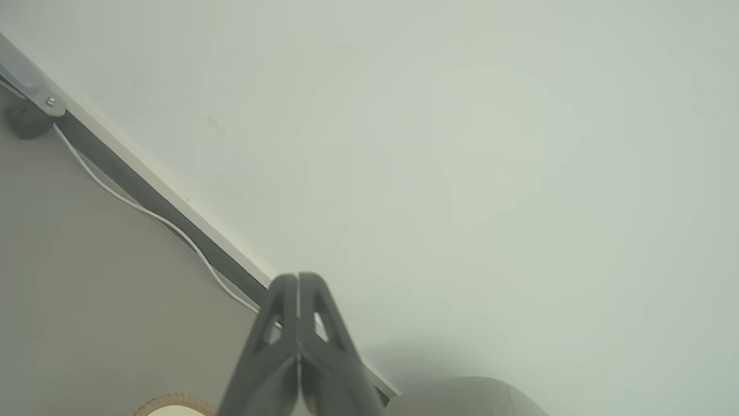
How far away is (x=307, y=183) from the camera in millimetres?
707

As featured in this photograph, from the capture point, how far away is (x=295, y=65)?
2.029ft

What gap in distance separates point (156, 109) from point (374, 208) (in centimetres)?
38.4

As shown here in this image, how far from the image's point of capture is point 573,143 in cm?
66.1

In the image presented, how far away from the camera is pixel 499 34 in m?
0.59

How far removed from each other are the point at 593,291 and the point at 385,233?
0.38 metres

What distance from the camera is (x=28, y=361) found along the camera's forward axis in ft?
1.39

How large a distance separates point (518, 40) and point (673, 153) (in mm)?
281

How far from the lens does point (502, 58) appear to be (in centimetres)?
60.9

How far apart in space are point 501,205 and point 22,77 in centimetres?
75.7

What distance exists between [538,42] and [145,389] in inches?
27.18

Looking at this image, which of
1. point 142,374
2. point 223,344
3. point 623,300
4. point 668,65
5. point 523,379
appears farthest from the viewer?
point 523,379

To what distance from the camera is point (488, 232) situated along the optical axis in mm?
738

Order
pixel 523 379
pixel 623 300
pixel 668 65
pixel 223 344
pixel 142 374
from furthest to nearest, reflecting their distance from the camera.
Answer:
pixel 523 379, pixel 623 300, pixel 223 344, pixel 668 65, pixel 142 374

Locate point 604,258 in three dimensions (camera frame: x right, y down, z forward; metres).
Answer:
(0.385, 0.085, 0.752)

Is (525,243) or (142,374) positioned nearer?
(142,374)

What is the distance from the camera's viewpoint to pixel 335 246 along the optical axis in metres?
0.77

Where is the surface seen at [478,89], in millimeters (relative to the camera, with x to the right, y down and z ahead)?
(148, -160, 629)

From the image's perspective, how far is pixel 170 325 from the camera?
622 millimetres

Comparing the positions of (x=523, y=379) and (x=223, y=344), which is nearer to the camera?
(x=223, y=344)

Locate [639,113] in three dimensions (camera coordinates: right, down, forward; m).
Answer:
(0.363, -0.125, 0.638)

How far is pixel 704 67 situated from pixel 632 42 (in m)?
0.10
